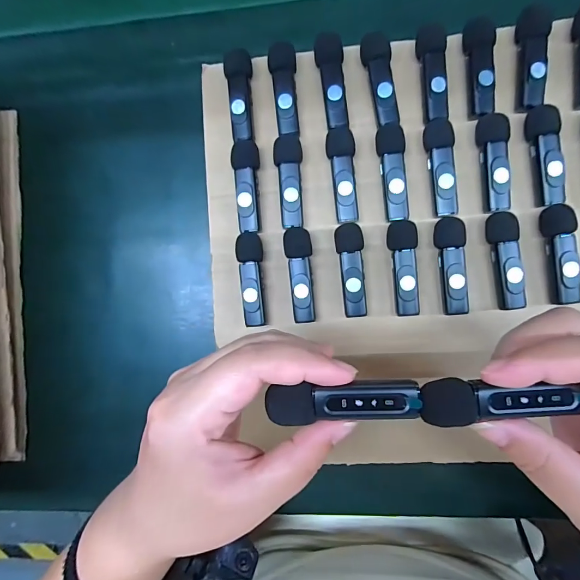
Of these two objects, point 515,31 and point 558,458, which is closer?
point 558,458

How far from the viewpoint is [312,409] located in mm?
156

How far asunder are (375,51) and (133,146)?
20.2cm

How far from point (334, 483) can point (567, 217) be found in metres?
0.243

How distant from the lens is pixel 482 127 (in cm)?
24.8

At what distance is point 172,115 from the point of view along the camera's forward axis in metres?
0.307

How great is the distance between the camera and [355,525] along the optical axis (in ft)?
0.976

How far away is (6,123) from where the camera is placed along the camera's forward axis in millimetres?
305

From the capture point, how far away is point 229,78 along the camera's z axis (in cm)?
26.1

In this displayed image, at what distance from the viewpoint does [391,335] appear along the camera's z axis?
9.79 inches

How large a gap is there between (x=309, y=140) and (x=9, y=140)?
0.251 metres

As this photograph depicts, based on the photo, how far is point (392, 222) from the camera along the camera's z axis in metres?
0.253

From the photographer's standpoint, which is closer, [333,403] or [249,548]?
[333,403]

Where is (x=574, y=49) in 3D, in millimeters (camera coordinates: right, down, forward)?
(190, -160, 246)

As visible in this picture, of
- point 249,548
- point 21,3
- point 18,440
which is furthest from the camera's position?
point 21,3

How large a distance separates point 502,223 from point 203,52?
0.269m

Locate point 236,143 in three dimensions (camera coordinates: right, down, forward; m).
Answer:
(-0.038, -0.104, 0.261)

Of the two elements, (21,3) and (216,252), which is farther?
(21,3)

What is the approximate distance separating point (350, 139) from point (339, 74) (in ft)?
0.147

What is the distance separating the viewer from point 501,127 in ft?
0.796

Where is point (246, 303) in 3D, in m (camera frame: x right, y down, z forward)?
(-0.031, 0.010, 0.257)

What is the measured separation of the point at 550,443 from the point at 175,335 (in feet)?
0.893

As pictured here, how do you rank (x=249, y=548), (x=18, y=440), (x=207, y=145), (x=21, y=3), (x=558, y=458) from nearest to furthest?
(x=558, y=458), (x=249, y=548), (x=207, y=145), (x=18, y=440), (x=21, y=3)
